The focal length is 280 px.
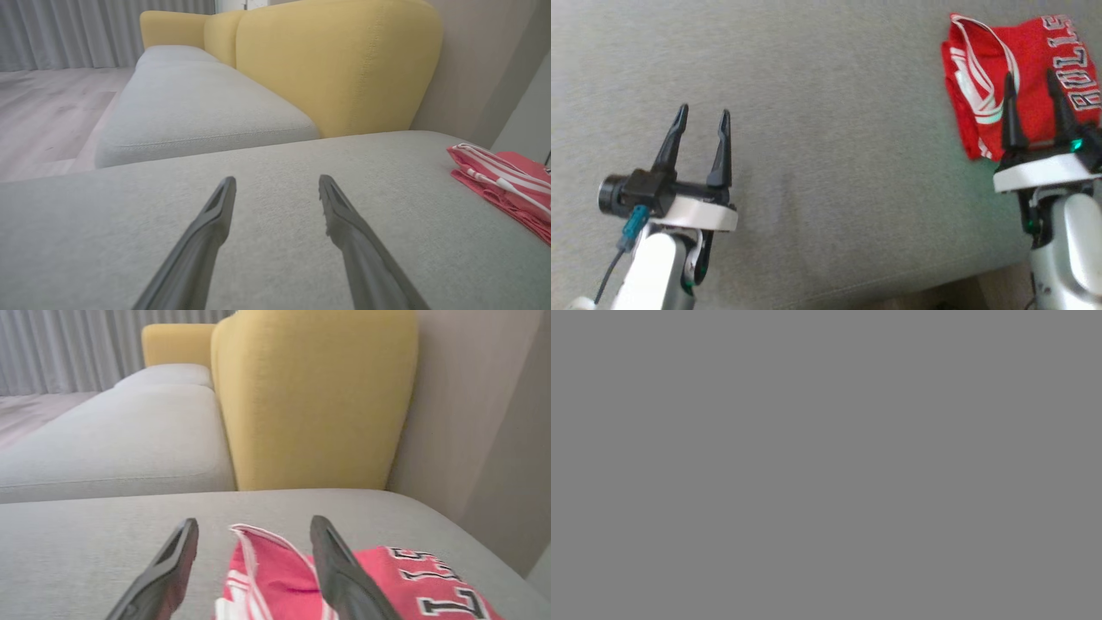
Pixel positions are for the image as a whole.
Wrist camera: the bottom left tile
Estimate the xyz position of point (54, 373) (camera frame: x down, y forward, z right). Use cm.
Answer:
(-108.5, 316.4, -259.0)

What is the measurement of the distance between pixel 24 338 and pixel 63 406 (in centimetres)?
124.1

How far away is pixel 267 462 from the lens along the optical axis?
1.739ft

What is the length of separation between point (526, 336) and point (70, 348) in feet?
13.089

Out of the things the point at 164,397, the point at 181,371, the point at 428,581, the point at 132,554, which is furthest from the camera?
the point at 181,371

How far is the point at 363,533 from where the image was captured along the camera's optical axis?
33.3 centimetres

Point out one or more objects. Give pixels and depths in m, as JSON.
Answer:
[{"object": "beige wall", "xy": [481, 391], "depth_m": 0.429}]

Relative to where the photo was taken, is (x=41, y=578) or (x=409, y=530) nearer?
(x=41, y=578)

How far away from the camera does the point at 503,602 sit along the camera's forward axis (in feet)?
0.833

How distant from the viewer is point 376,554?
237 mm

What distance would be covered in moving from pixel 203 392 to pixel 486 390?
1140 mm

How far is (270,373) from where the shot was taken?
47.3 centimetres

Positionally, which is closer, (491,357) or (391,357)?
(491,357)

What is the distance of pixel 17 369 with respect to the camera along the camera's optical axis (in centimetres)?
305.0

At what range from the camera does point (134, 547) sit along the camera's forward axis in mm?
269

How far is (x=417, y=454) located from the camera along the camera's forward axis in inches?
21.26

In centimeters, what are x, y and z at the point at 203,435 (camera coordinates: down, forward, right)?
(-7.7, 73.9, -19.0)

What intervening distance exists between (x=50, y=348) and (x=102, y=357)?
0.564 metres
